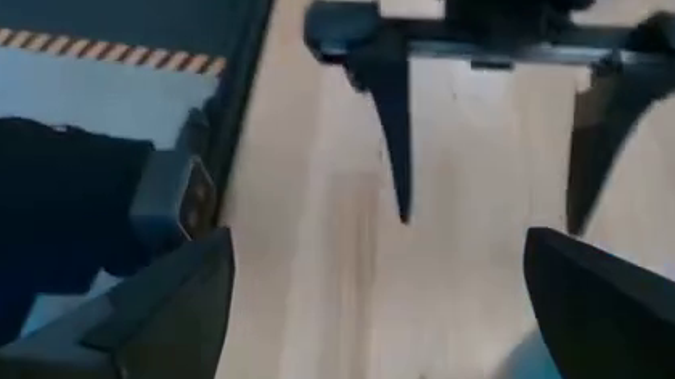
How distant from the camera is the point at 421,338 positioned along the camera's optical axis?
287mm

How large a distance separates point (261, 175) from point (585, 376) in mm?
273

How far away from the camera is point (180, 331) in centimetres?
7.7

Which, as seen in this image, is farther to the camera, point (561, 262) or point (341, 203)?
point (341, 203)

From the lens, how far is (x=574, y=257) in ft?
0.30

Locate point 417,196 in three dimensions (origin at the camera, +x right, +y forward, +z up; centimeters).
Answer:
(5.0, 33.3, -0.4)

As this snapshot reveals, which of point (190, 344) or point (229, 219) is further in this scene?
point (229, 219)

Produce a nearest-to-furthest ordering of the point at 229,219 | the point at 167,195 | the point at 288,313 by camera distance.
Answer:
the point at 167,195 → the point at 288,313 → the point at 229,219

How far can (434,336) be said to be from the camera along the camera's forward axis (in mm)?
288

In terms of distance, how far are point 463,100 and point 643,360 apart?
1.038ft

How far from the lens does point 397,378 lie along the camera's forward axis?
27.6 centimetres

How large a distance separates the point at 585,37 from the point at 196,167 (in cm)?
20.2

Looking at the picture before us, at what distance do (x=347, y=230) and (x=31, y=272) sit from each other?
199 mm

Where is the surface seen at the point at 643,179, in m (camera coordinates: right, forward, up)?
(0.199, 0.339, 0.007)

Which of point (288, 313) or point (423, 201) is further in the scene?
point (423, 201)

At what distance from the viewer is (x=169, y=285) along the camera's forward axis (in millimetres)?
78

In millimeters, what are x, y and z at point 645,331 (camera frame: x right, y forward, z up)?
(43, 74, -20)

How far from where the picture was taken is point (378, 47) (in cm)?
21.9

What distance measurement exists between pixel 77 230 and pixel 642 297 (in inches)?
12.97

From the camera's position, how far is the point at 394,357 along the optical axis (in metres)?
0.28

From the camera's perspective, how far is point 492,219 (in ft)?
1.06

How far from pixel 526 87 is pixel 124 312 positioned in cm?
36.4

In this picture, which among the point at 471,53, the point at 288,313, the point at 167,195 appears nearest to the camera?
the point at 471,53
